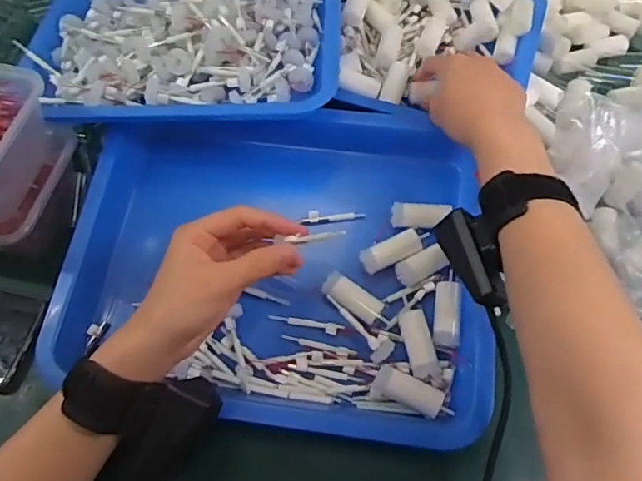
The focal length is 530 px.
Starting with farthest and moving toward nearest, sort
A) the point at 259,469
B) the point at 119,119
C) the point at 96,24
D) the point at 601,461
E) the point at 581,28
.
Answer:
the point at 581,28
the point at 96,24
the point at 119,119
the point at 259,469
the point at 601,461

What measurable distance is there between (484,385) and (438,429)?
45mm

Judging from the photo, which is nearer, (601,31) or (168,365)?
(168,365)

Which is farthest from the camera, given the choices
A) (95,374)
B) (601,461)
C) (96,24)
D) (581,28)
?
(581,28)

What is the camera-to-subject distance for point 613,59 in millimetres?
558

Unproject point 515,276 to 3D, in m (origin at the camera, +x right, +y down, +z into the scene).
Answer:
(0.116, 0.022, 0.321)

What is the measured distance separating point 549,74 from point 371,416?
40.6 cm

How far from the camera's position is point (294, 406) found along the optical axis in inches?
15.30

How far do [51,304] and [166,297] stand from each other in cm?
13.4

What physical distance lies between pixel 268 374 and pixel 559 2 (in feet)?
1.652

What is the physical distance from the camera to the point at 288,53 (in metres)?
0.474

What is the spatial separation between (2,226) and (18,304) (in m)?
0.066

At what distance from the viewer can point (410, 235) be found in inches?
16.98

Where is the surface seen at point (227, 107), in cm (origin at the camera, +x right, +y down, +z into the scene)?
(-7.6, -10.7, 43.2)

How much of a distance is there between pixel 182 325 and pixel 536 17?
45.1cm

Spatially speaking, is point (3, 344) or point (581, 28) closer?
point (3, 344)

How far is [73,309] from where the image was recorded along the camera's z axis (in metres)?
0.414

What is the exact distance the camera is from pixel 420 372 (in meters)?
0.391

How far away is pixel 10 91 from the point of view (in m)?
0.403

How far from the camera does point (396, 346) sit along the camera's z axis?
40.5cm

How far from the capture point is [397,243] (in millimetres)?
430

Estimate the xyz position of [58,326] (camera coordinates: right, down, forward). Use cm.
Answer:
(-19.8, 6.5, 40.3)

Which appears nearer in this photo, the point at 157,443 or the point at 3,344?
the point at 157,443
